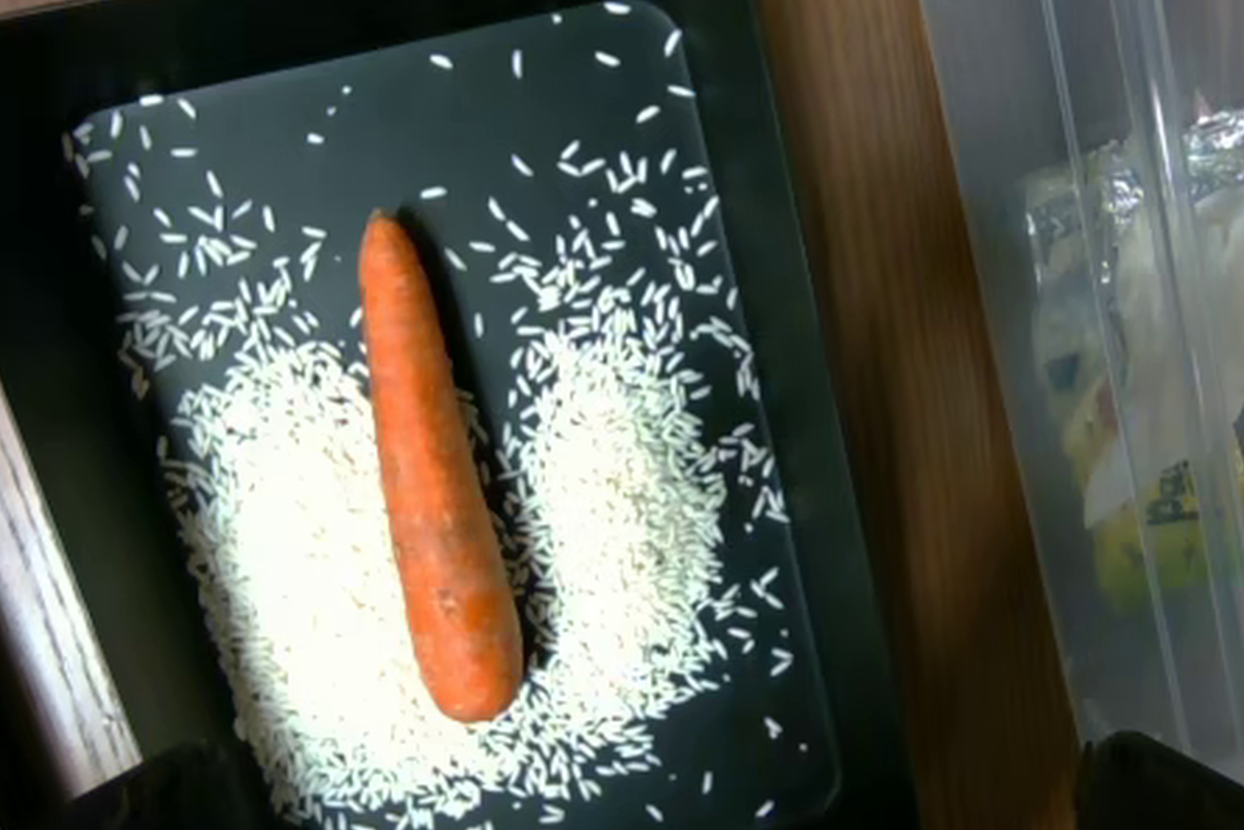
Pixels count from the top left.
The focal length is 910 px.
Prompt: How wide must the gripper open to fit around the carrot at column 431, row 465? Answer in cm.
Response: 2.4 cm

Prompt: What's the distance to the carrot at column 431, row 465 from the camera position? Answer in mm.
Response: 238 mm

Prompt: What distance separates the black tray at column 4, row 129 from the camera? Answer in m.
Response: 0.216 m

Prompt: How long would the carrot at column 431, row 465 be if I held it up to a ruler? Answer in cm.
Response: 13.7 cm

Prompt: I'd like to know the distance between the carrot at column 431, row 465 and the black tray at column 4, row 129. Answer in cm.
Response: 12.9 cm

